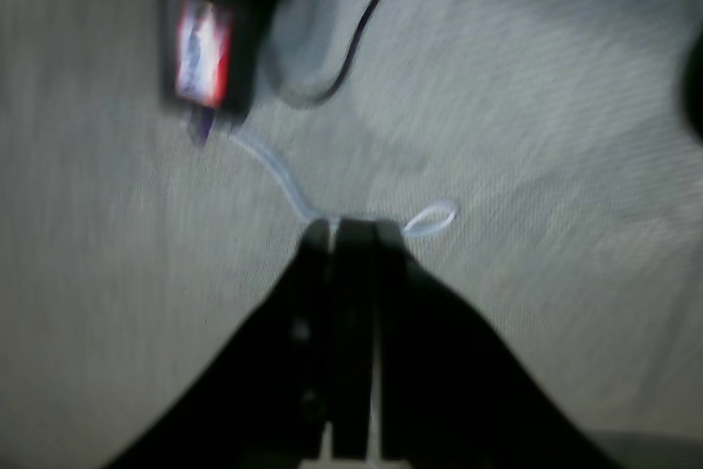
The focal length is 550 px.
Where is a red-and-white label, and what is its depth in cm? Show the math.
Position in the image: (204, 21)
Endpoints: (200, 103), (206, 2)
Span in the image = sqrt((206 - 200)^2 + (103 - 2)^2) = 101 px
Real span ≈ 10.0 cm
Depth = focal length * real span / span in the image = 550 * 10.0 / 101 = 54.5 cm
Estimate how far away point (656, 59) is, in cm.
57.8
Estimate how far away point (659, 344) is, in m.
0.871
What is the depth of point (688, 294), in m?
0.798
